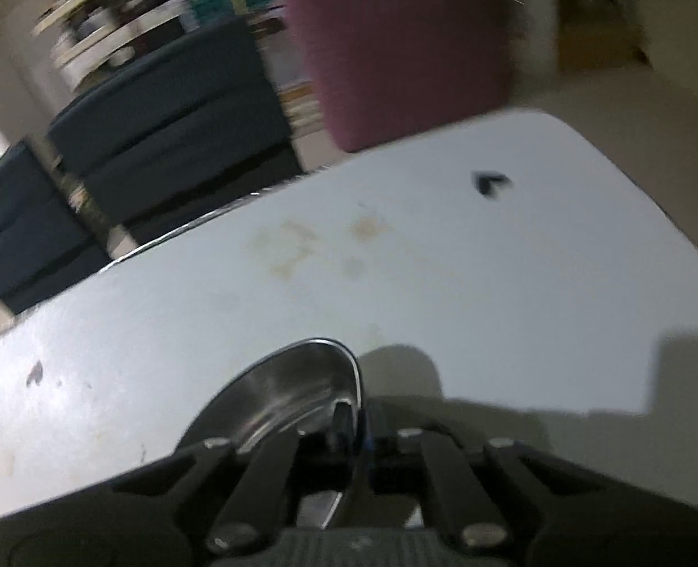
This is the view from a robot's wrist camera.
dist the maroon seat at pixel <406, 40> to the spot at pixel <561, 244> (metres)? Answer: 1.431 m
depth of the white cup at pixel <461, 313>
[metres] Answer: no white cup visible
Give the pixel coordinates of the bowl. Answer: <286, 392>
Measure the spot at pixel <525, 3> to the table at pixel <473, 272>, straight line. [metres] Answer: 1.892 m
What depth does the camera see the spot at pixel <490, 44> at (metres)? Answer: 1.470 m
Give an estimate of the distance between the spot at pixel <462, 60> and the spot at pixel <503, 330>. [metres] Answer: 1.598 m
